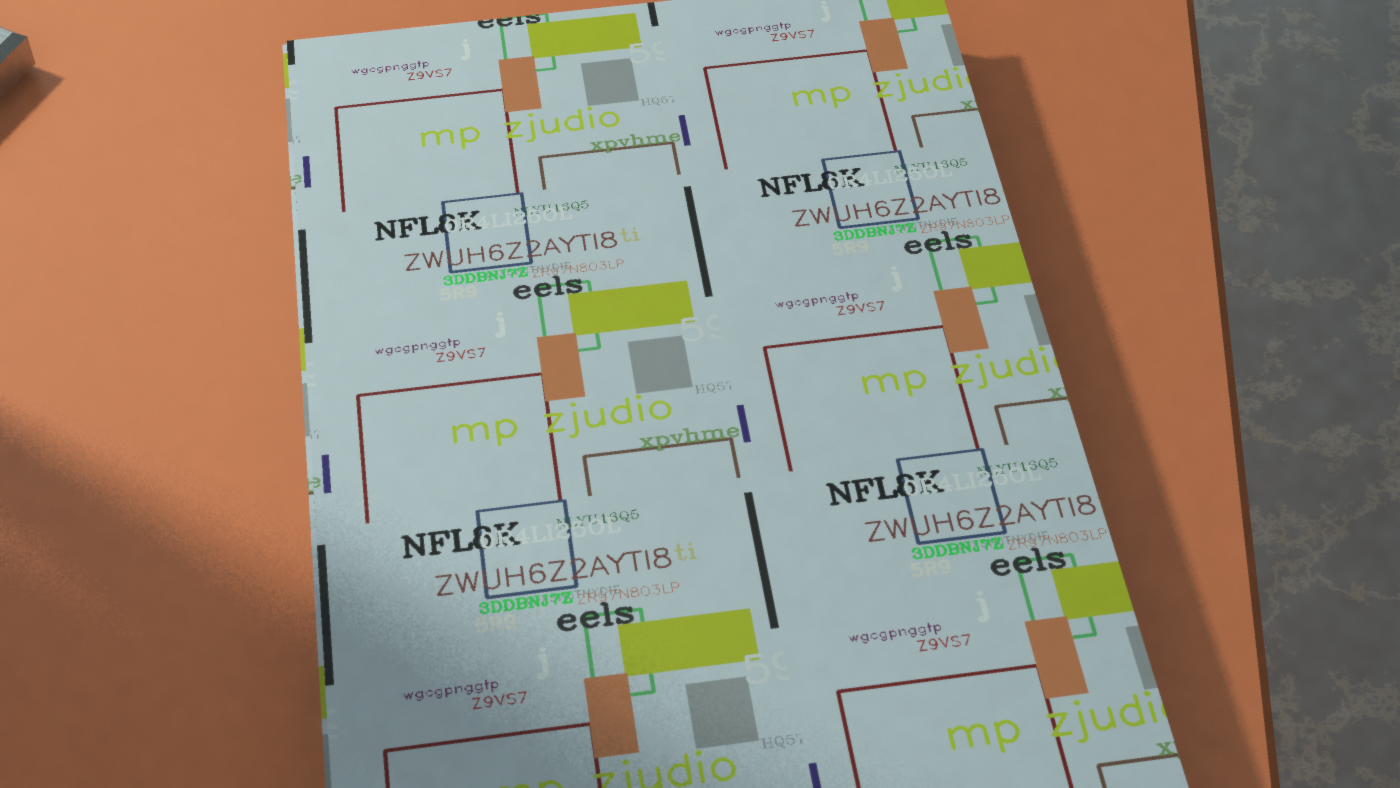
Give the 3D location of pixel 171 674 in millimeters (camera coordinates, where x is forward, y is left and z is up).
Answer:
(436, 95, -50)

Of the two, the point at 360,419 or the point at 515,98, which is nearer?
the point at 360,419

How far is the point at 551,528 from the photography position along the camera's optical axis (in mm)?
431

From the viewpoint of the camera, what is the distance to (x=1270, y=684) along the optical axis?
1.156m

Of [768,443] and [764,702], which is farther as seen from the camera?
[768,443]

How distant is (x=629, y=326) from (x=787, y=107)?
0.066 metres

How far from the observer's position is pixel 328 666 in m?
0.414

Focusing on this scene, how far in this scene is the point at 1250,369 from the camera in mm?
1277

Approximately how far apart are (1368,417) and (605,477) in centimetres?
89.5

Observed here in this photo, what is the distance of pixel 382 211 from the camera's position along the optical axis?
1.573 ft

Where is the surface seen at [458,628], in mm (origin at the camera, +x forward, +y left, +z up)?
(418, 42, -40)

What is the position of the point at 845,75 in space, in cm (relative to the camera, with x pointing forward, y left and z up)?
(50.3, -3.0, 6.6)

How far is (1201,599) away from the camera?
445mm

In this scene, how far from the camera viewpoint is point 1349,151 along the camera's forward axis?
54.16 inches

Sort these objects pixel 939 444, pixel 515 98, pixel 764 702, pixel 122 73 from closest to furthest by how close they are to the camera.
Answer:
pixel 764 702
pixel 939 444
pixel 515 98
pixel 122 73

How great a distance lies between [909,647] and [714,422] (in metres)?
0.059

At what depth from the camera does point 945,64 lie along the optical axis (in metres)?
0.504

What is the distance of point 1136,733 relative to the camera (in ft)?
1.327

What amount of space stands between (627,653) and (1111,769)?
83mm

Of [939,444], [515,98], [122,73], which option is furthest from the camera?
[122,73]

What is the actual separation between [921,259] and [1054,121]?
69 mm

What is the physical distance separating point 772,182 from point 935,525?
0.088 meters
